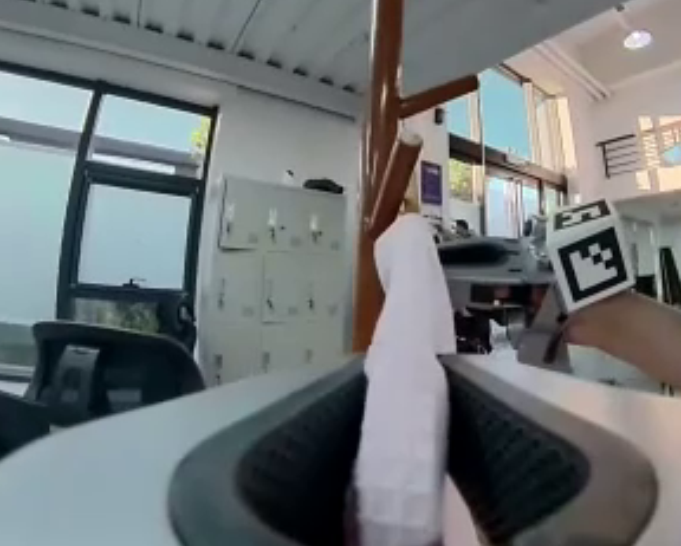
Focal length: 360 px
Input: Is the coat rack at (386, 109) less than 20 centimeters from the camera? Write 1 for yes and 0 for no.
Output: 0
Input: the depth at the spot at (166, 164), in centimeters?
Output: 284.8 centimeters
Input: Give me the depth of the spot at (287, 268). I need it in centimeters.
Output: 248.5 centimeters
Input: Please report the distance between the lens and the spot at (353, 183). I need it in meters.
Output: 3.389 meters
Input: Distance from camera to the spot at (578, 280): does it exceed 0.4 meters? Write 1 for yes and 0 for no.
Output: 0
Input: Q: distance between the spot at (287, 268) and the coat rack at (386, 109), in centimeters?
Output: 224.3 centimeters
